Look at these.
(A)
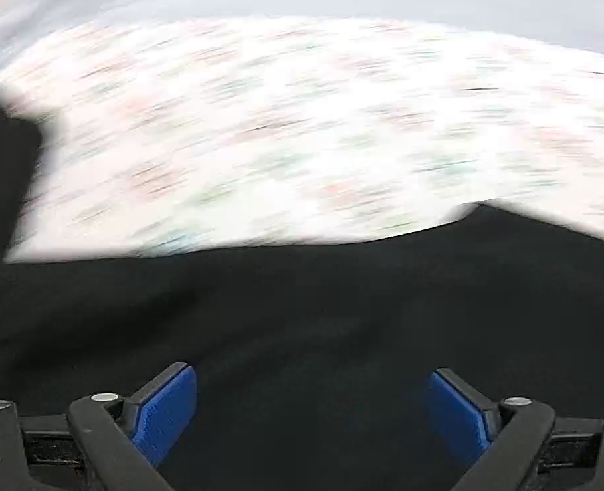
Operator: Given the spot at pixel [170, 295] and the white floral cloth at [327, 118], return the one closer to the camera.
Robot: the spot at pixel [170, 295]
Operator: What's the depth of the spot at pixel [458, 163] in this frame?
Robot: 35.6 centimetres
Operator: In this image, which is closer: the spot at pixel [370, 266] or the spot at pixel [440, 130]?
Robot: the spot at pixel [370, 266]
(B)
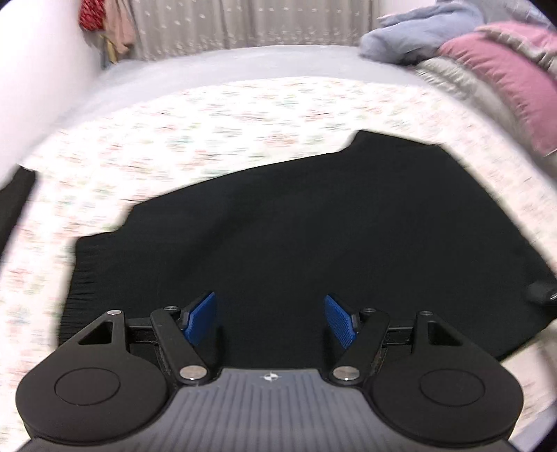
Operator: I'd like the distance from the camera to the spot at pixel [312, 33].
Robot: 165.1 centimetres
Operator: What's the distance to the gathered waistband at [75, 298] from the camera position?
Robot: 18.4 centimetres
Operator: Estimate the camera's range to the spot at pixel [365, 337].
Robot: 7.7 centimetres
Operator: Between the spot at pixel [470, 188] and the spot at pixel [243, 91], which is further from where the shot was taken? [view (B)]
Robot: the spot at pixel [243, 91]
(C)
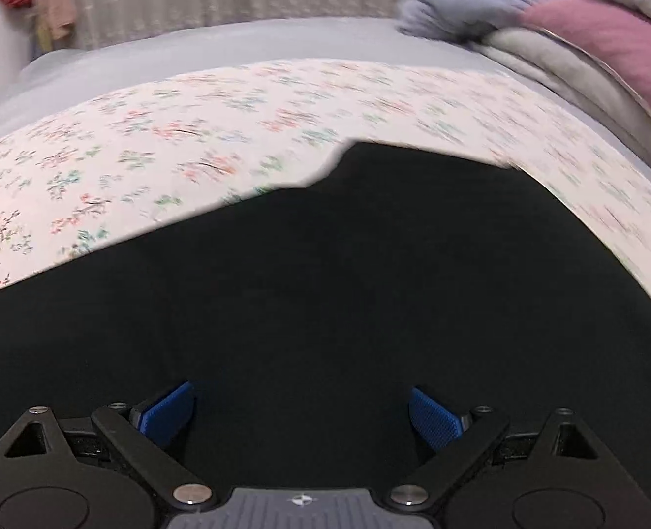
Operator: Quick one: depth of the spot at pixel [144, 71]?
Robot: 54.5 centimetres
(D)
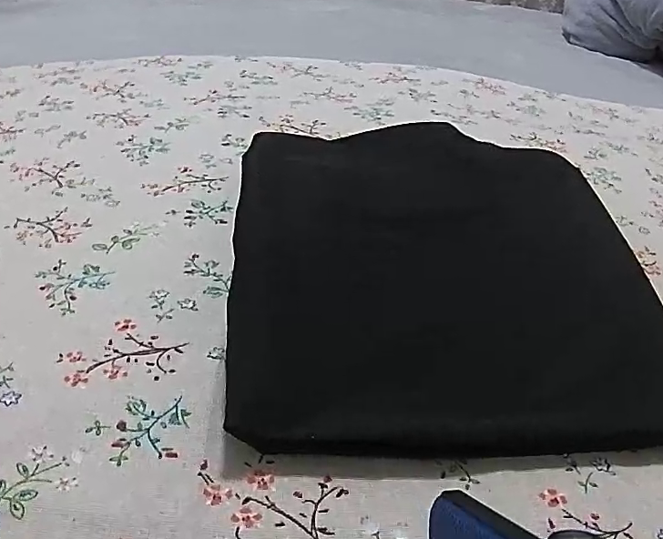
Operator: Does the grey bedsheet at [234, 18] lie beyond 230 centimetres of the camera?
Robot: no
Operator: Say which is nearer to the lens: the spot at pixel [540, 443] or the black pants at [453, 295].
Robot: the spot at pixel [540, 443]
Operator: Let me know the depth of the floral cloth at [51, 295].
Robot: 32.6 centimetres
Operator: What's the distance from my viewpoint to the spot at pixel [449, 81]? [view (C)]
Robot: 46.7 centimetres
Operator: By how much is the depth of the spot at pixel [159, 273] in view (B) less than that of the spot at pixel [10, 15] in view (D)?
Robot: 84.9 centimetres
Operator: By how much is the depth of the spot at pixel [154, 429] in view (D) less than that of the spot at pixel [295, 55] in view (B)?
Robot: 53.4 centimetres
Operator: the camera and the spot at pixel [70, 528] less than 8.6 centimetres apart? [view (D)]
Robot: no
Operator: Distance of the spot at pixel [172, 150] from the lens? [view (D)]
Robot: 50.0 centimetres
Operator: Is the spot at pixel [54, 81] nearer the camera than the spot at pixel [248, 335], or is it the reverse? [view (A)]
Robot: the spot at pixel [248, 335]
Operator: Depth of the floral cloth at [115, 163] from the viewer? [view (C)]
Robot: 28.2 centimetres
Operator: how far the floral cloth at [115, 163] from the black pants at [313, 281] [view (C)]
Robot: 23.0 centimetres
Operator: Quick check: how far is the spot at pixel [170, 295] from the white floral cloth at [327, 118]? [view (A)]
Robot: 20.6 centimetres
